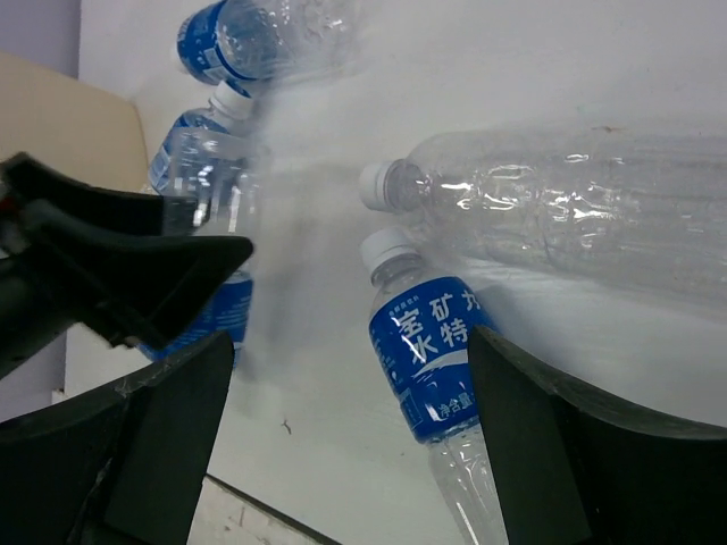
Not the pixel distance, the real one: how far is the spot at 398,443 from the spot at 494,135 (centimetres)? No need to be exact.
20 cm.
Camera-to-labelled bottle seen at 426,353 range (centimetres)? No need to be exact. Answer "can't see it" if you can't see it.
21 cm.
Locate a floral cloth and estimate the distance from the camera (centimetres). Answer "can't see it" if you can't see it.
can't see it
